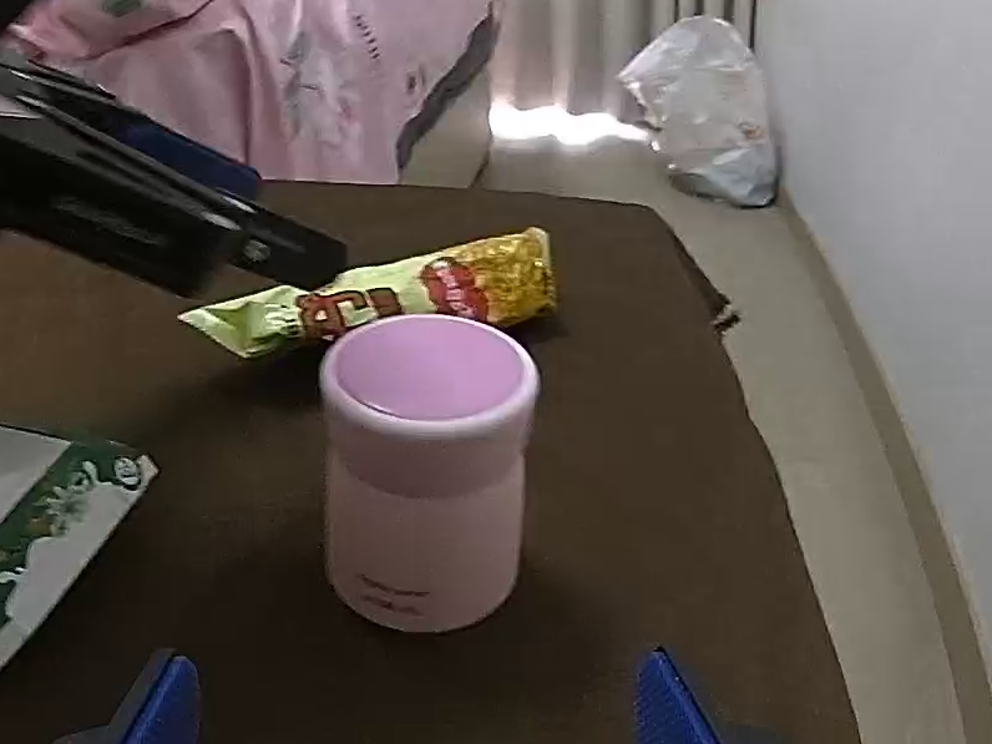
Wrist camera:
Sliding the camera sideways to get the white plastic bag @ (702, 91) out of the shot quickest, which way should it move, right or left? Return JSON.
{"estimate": "left"}
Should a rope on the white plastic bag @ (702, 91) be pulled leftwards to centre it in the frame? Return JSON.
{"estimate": "yes"}
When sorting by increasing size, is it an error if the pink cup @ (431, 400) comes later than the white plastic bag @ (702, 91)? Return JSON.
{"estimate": "yes"}
